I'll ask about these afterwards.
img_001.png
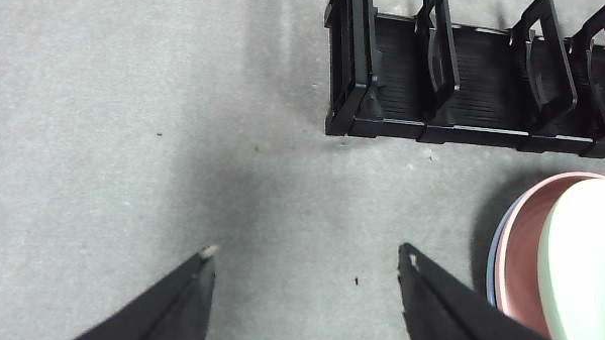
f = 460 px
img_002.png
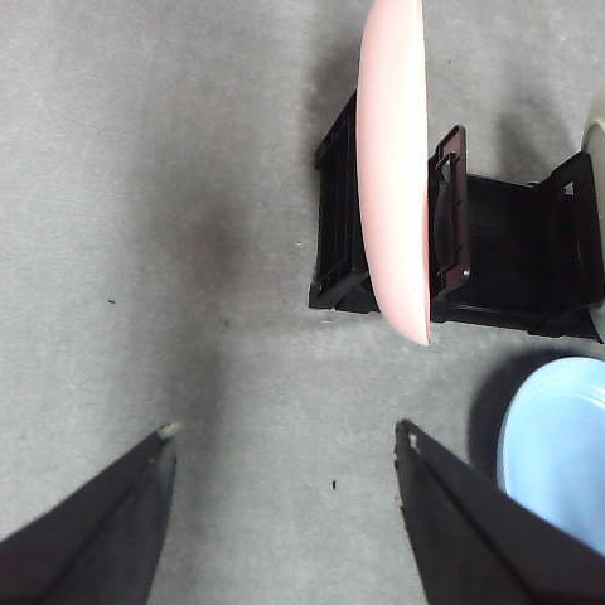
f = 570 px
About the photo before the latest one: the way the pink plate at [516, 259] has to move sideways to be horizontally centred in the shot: left.
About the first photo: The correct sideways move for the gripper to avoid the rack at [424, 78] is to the left.
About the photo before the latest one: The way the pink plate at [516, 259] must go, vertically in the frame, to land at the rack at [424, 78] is up.
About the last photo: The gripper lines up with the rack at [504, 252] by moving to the right.
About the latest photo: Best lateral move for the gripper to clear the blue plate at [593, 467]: left.
